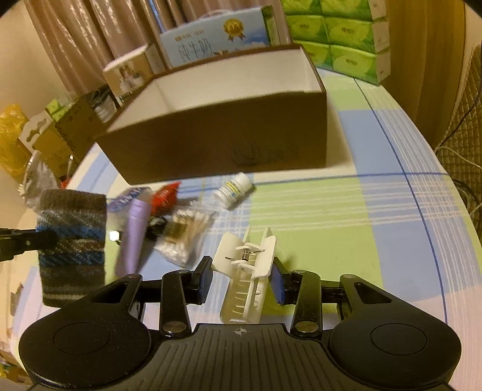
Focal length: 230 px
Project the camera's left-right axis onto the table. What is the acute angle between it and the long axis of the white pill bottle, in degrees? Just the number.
39
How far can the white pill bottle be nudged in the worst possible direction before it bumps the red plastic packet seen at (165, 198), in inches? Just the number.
1.9
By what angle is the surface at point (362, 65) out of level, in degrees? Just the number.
87
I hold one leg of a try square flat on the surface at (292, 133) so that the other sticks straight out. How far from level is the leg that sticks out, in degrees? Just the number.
0
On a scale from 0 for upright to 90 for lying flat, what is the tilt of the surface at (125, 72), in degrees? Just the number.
0
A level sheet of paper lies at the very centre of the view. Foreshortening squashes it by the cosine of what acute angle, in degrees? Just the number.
42
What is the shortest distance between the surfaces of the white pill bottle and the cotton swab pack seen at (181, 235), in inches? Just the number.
0.7
